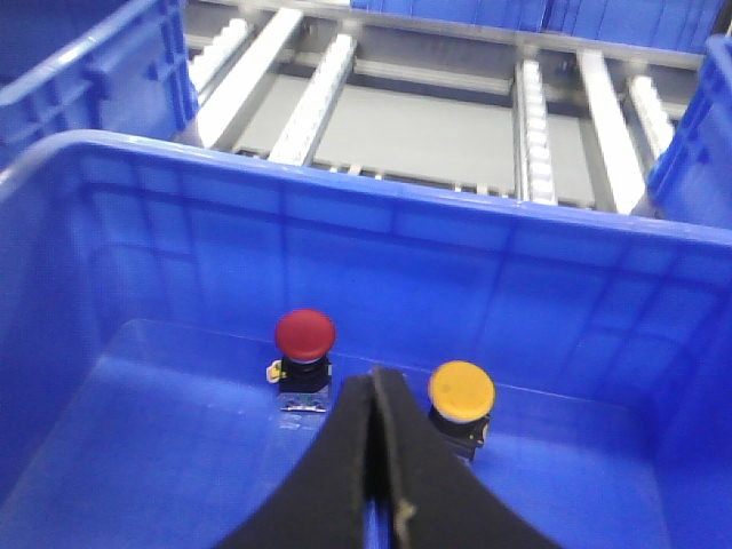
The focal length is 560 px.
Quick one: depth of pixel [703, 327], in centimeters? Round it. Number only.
35

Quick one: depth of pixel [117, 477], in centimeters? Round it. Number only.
36

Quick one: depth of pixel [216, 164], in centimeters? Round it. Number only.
33

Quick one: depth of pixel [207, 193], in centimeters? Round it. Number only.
35

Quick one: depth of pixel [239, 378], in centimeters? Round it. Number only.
41

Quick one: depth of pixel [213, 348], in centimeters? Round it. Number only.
43

